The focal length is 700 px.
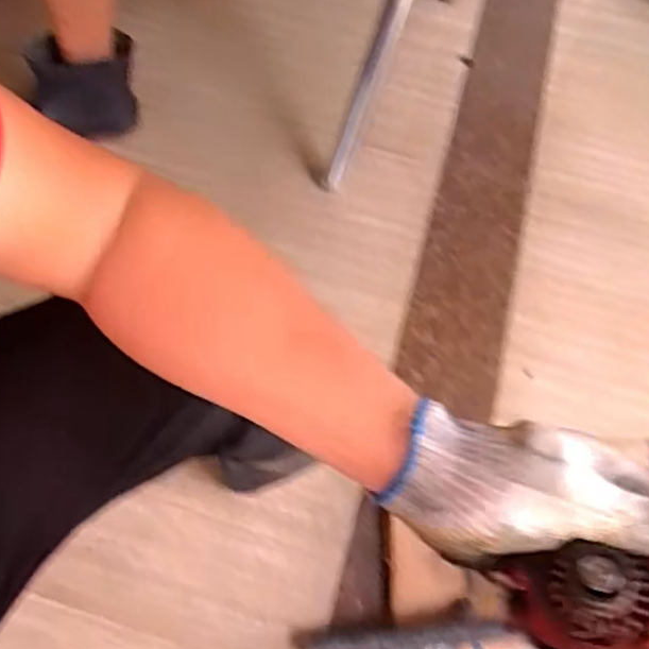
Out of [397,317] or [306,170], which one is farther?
[306,170]

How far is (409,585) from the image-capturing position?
0.85m

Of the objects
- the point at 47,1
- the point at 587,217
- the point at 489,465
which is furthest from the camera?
the point at 587,217

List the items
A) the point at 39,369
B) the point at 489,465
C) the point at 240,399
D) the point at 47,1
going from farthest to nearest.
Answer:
the point at 47,1, the point at 39,369, the point at 240,399, the point at 489,465

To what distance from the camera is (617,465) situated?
35.6cm

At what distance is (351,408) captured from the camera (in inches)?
13.99

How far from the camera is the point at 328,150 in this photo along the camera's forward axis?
3.871 ft

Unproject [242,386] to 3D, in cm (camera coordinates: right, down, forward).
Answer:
(-4.4, 3.2, 37.2)

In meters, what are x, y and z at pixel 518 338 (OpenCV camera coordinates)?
(0.291, 0.020, 1.068)

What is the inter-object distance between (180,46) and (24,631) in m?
0.89

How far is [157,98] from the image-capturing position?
1.13 m

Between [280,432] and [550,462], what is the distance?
0.14 metres

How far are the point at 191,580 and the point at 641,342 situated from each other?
0.73 meters

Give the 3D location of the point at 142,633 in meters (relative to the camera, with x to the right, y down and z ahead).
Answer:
(-0.208, 0.352, 0.806)

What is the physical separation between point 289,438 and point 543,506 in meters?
0.13

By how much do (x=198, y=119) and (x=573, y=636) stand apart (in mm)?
1015

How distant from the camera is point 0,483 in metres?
0.52

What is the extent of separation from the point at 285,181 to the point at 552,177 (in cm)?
47.6

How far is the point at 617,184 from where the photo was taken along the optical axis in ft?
4.08

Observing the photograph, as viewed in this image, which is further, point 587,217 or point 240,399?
point 587,217

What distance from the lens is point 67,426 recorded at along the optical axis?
51.0 cm

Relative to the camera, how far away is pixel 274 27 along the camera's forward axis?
4.363 ft

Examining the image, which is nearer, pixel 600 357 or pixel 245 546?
pixel 245 546
